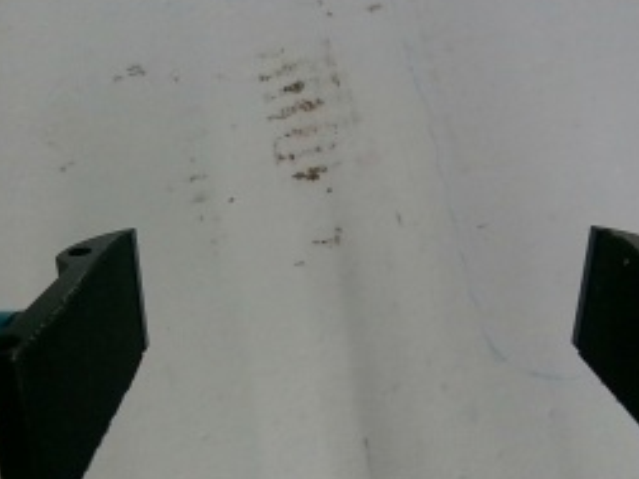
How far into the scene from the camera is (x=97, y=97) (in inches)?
10.63

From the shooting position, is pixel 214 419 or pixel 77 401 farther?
pixel 214 419

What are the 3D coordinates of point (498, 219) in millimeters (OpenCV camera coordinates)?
(85, -10, 266)

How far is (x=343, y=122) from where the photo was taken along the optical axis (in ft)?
0.89

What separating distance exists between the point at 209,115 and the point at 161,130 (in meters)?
0.03

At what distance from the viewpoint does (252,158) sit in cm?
26.7

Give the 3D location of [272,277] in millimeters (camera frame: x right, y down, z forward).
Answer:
(-22, 18, 257)

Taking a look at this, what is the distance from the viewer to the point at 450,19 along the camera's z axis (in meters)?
0.28

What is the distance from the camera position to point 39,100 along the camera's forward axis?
0.27 metres

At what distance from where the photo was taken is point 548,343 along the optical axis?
0.26 m

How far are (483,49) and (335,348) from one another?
0.549 ft

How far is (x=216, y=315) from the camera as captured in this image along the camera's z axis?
254 mm

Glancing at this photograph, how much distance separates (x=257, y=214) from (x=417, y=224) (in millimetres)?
76

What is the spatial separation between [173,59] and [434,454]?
22.5cm

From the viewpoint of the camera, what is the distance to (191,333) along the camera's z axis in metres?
0.25

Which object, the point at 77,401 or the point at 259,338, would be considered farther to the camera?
the point at 259,338

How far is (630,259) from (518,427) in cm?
18.0

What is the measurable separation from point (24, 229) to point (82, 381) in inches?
8.29

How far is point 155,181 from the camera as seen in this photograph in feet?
0.86

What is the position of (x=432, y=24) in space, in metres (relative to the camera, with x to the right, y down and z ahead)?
(0.058, -0.111, 0.282)

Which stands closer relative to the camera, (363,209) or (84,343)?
(84,343)
